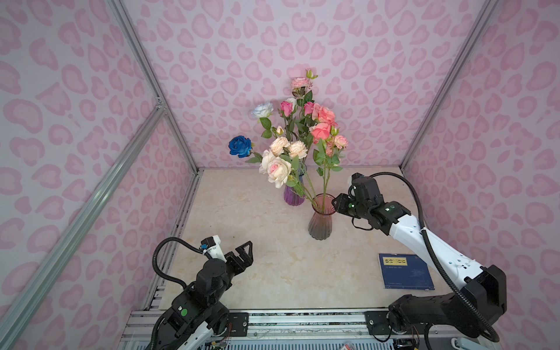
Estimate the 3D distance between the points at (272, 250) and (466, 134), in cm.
89.3
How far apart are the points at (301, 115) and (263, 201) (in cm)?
45.2
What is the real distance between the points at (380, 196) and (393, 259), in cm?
40.9
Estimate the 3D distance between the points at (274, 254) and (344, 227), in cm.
33.6
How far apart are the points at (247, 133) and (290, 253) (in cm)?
61.3
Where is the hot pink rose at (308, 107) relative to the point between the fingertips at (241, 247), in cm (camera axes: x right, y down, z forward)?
23.7, -51.1, 7.1
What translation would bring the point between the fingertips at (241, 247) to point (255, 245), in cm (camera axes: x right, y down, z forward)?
1.8, 4.6, 19.1
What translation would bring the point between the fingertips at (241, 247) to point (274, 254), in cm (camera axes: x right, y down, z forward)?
10.2, 7.5, 15.7
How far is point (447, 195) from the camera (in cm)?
94.8
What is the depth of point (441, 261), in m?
0.45
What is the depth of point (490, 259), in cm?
75.2
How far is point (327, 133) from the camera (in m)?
0.73
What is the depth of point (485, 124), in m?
0.76
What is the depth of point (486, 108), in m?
0.76
